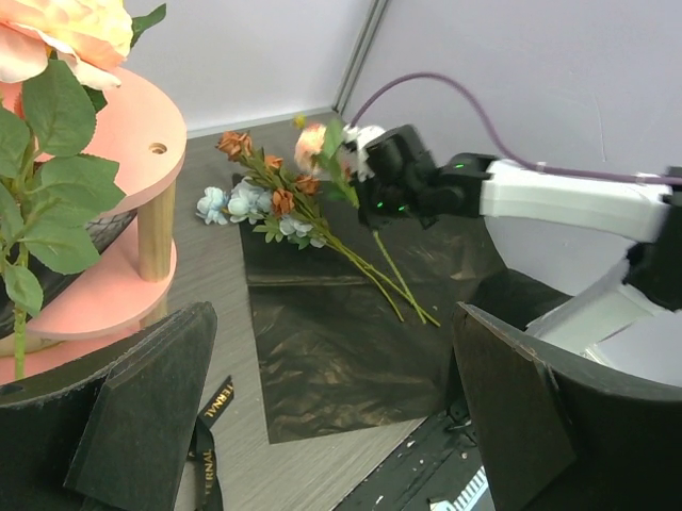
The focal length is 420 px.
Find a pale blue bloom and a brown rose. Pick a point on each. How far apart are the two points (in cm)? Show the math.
Pale blue bloom: pixel (211, 204), depth ≈ 72.3 cm
Brown rose: pixel (236, 144), depth ≈ 70.3 cm
Gap across the image ≈ 11.0 cm
Depth gap = 72.3 - 70.3 = 2.0 cm
Distance = √(gap across the image² + depth gap²) = √(11.0² + 2.0²) = 11.2 cm
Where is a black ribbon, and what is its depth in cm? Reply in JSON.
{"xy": [203, 447], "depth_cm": 51.1}
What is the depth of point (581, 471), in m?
0.071
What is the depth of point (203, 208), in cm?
72.1
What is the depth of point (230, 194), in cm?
79.4
